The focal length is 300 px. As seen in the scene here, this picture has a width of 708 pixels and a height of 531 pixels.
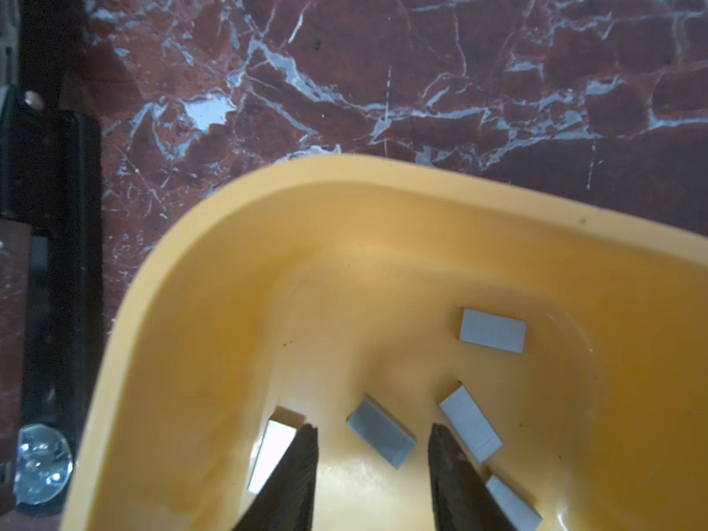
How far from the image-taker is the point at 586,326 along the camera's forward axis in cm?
11.5

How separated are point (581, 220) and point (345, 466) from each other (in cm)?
11.7

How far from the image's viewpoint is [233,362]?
0.11 metres

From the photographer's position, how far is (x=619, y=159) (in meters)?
0.13

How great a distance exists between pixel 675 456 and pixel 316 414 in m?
0.12

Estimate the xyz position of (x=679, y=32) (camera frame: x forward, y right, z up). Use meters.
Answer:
(0.128, 0.147, 0.098)

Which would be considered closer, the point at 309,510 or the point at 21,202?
the point at 309,510

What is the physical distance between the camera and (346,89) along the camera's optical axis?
0.439 ft

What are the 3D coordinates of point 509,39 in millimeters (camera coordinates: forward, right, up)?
(131, 70, 95)

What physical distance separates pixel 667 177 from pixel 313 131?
158mm

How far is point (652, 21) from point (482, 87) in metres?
0.08

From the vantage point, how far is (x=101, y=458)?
6.4cm

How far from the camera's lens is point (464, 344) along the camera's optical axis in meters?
0.12

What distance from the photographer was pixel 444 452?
7.6 cm

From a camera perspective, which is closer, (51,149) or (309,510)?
(309,510)

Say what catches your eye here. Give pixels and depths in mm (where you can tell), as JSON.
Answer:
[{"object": "yellow tray", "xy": [370, 257], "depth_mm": 124}, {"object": "staples", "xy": [271, 452]}]

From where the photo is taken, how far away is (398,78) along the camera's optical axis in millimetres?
133

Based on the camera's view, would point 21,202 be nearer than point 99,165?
Yes
